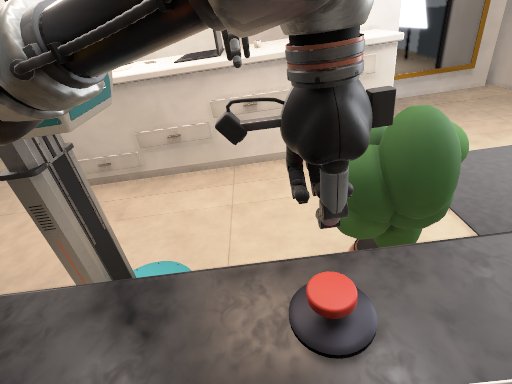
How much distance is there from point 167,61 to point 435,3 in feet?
10.038

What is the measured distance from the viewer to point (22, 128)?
287mm

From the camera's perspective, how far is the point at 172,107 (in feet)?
8.270

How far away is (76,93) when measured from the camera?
22.0cm

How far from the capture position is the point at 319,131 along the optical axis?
0.218 meters

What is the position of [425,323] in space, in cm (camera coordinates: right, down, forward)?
(22.4, 17.4, 38.4)

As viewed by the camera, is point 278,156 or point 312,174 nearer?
point 312,174

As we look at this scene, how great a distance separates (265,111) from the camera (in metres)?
2.566

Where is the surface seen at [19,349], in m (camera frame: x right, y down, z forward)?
(-0.354, 0.235, 0.435)

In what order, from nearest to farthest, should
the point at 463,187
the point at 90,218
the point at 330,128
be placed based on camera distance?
the point at 330,128 < the point at 90,218 < the point at 463,187

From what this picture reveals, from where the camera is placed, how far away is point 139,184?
2771 millimetres

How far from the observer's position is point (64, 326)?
0.459 metres

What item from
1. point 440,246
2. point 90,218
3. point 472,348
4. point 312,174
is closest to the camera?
point 312,174

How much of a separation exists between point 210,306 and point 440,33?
4.291 meters

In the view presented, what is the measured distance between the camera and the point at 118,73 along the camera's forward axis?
8.207 ft

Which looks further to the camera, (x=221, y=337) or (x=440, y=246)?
(x=440, y=246)

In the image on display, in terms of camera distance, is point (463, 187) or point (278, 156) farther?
point (278, 156)

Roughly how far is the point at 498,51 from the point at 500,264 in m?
4.635

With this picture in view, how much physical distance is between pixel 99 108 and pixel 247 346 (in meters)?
0.811

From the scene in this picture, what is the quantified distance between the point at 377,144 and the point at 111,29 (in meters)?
0.996

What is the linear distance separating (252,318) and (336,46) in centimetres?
36.9

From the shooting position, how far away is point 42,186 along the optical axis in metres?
0.854

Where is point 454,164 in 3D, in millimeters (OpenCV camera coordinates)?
(578, -80, 847)
